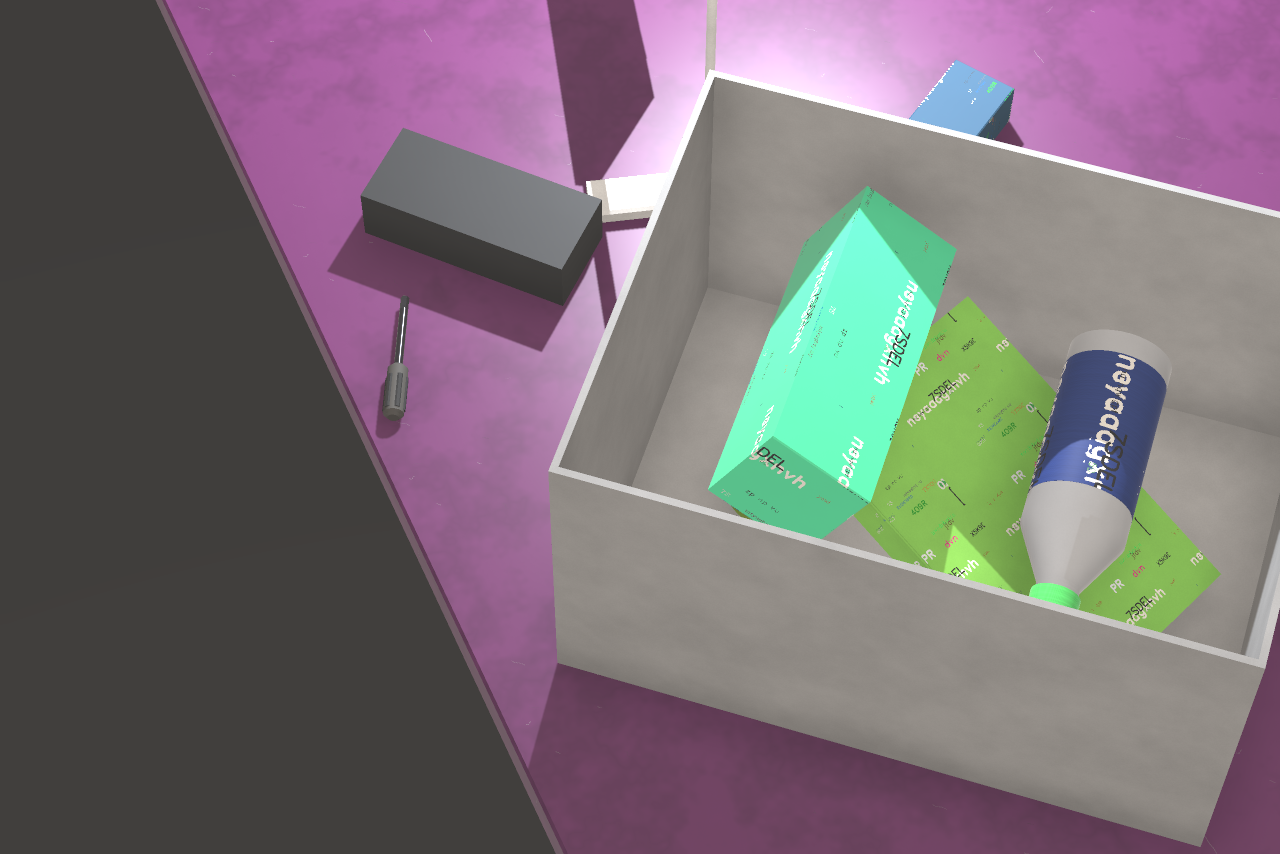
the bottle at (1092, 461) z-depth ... 1.78 m.
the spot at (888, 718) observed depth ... 1.77 m.
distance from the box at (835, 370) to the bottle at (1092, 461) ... 0.17 m.
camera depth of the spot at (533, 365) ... 1.97 m.
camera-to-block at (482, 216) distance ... 1.98 m.
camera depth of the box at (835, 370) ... 1.73 m.
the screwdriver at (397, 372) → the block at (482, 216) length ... 0.12 m.
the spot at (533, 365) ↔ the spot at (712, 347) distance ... 0.12 m.
